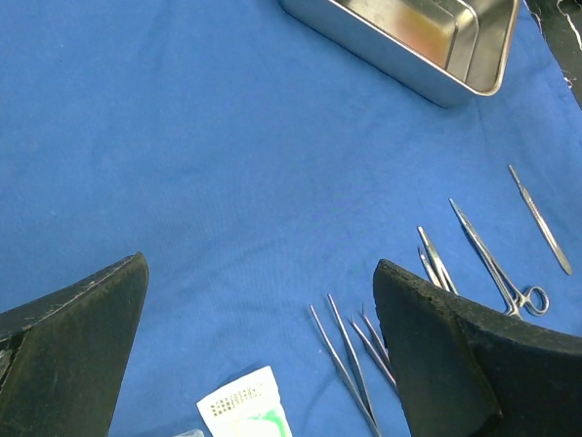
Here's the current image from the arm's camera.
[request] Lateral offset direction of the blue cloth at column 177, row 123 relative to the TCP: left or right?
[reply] left
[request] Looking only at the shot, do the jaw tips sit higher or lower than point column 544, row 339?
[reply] higher
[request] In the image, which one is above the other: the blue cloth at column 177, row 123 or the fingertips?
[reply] the blue cloth at column 177, row 123
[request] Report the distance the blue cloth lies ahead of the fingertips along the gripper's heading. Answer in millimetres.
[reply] 173mm
